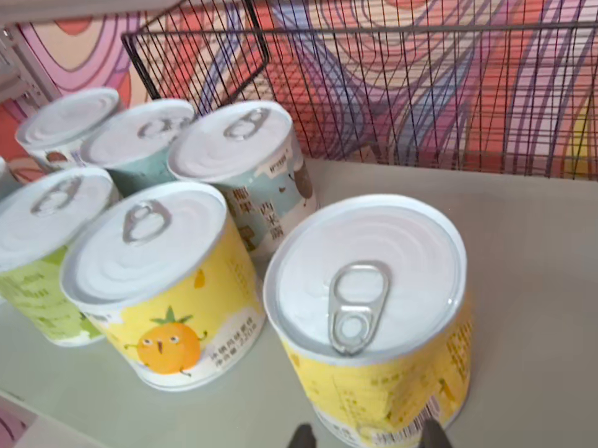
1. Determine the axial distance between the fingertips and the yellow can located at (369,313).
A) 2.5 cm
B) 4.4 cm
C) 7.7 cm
B)
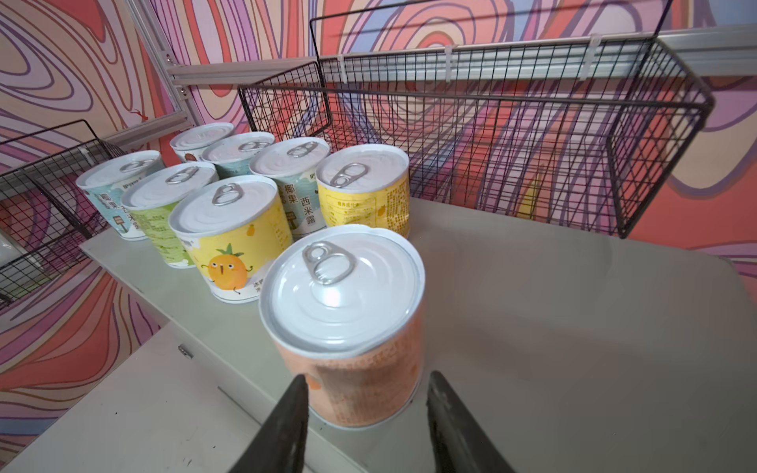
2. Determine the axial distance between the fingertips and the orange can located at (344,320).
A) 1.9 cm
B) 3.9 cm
A)
